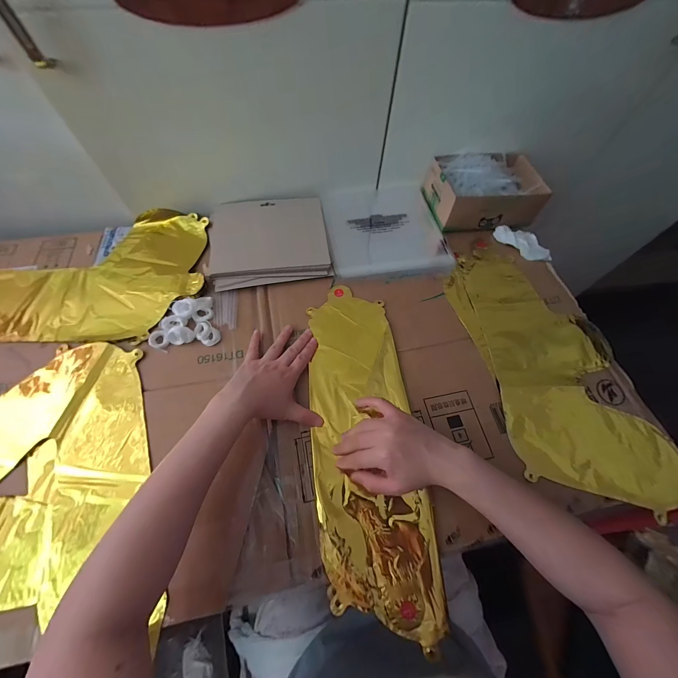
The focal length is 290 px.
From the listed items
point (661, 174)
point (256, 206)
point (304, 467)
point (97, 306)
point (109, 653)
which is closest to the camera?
point (109, 653)

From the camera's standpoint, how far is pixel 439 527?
336 mm

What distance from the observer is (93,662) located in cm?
19.5

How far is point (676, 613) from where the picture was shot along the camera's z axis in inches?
9.64

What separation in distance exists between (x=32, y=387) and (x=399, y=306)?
0.529 meters

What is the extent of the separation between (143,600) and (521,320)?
55.7cm

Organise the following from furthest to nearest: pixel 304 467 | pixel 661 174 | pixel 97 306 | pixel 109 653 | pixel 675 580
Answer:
pixel 661 174 > pixel 675 580 > pixel 97 306 > pixel 304 467 > pixel 109 653

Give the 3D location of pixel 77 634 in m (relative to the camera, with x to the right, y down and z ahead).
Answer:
(-0.183, 0.206, 0.203)

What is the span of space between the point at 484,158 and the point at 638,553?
861mm

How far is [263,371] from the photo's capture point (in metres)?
0.371

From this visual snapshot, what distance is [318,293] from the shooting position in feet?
1.562

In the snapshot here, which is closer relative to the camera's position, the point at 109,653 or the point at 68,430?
the point at 109,653

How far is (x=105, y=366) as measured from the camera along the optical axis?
0.393 m

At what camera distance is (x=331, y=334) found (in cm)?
43.9

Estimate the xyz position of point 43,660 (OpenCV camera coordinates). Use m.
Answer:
(-0.199, 0.217, 0.195)

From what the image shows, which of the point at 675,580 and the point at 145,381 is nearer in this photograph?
the point at 145,381

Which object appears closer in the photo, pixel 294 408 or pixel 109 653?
pixel 109 653

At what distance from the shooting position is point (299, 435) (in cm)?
37.6

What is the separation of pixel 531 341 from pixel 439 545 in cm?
32.4

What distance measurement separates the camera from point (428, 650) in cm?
28.4

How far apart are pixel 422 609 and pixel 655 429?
395 millimetres

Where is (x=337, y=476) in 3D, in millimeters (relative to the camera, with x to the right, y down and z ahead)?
(-2, 168, 353)

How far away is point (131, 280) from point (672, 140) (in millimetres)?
1212
